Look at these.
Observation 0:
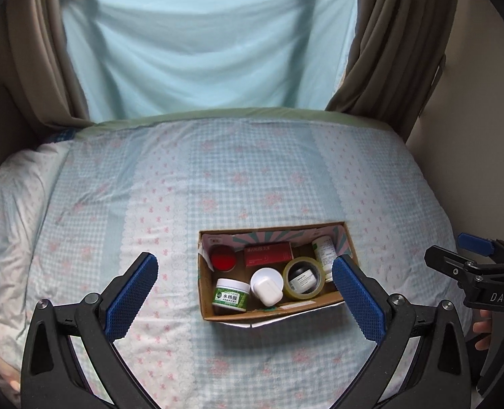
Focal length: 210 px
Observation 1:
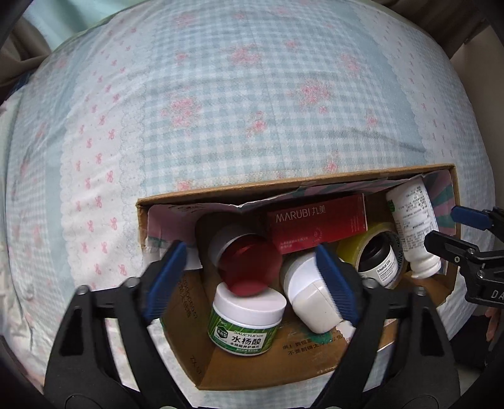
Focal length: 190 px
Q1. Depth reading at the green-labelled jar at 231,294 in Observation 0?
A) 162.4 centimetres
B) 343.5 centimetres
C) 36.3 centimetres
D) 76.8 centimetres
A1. C)

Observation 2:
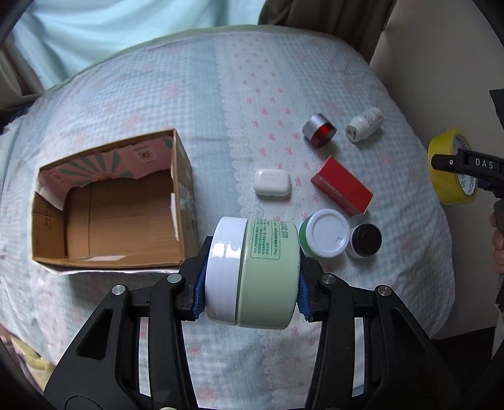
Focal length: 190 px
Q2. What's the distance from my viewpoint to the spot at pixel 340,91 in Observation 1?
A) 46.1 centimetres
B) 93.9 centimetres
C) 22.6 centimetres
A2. C)

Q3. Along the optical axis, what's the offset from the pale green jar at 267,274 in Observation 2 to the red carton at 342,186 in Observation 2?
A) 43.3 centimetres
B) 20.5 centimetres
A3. B)

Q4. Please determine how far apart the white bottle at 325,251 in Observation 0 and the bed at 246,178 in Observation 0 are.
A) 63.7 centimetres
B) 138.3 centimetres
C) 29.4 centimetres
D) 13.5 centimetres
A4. C)

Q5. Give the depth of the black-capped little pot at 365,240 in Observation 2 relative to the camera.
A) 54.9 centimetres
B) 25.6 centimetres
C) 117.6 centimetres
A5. B)

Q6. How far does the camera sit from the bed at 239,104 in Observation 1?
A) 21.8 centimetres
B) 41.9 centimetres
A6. A)

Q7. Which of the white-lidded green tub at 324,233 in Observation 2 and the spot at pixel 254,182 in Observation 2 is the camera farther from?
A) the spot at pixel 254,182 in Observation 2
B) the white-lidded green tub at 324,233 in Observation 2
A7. A)

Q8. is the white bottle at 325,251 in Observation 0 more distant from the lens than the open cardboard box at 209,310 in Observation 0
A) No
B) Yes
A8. B)

